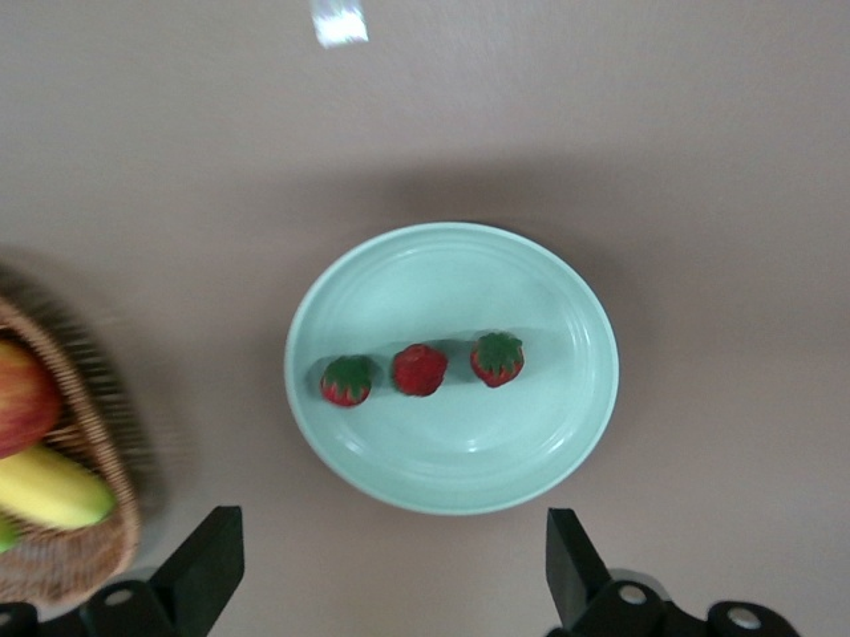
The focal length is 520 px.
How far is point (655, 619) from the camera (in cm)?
9.7
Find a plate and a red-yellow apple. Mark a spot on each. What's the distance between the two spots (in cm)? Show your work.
Plate: pixel (452, 272), depth ≈ 29.8 cm
Red-yellow apple: pixel (21, 397), depth ≈ 29.9 cm
Difference in the image plane ≈ 26.2 cm
Depth difference = 29.9 - 29.8 = 0.1 cm
Straight-line distance = √(difference in the image plane² + depth difference²) = √(26.2² + 0.1²) = 26.2 cm
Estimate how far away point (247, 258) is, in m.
0.307
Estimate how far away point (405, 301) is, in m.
0.308
